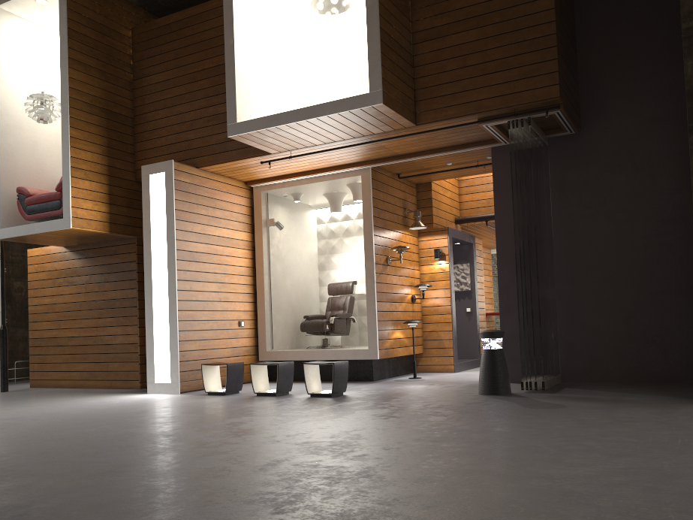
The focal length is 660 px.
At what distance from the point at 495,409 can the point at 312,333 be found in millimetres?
5169

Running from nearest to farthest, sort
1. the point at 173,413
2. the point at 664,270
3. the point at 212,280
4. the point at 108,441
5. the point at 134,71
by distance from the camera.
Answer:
1. the point at 108,441
2. the point at 173,413
3. the point at 664,270
4. the point at 212,280
5. the point at 134,71

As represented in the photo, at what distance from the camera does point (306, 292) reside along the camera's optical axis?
1122cm

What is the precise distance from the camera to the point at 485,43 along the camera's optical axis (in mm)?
7459

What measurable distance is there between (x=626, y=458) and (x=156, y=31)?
872 centimetres

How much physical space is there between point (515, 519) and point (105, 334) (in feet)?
27.9

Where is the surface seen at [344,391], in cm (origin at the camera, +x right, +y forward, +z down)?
(-3, 764, 152)

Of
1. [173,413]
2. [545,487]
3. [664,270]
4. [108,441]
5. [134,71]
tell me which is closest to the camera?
[545,487]

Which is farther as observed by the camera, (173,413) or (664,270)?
(664,270)

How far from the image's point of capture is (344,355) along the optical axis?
9.41 meters

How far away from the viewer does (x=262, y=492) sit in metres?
3.13

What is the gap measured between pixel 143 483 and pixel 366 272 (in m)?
6.16

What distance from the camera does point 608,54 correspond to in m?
8.20

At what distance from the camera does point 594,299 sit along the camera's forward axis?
8046mm

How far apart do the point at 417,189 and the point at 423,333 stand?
234cm

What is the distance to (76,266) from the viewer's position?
10.3 metres

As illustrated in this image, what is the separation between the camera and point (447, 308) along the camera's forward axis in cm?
1056

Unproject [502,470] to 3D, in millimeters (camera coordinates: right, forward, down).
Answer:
(814, 3426, 1098)

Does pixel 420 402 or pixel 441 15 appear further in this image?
pixel 441 15

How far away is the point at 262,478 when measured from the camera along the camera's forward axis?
11.3 feet

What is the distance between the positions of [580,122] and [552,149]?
44 centimetres

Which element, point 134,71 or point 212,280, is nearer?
point 212,280

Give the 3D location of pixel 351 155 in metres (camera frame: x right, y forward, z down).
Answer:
(0.07, 8.94, -1.39)
